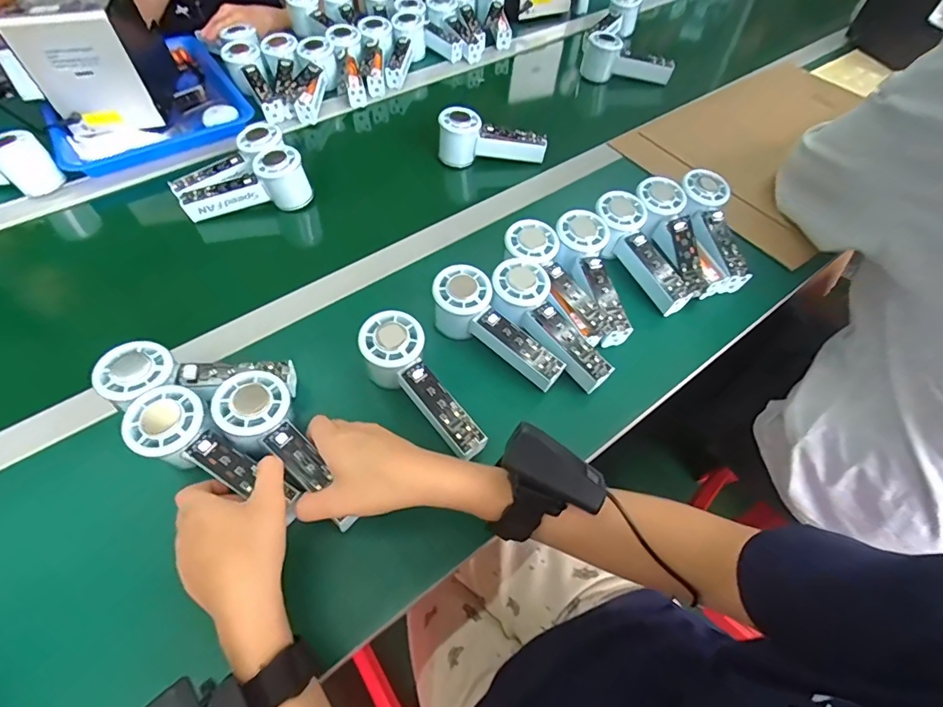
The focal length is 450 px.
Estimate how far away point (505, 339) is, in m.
0.433
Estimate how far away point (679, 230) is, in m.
0.508
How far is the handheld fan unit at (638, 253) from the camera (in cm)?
52.2
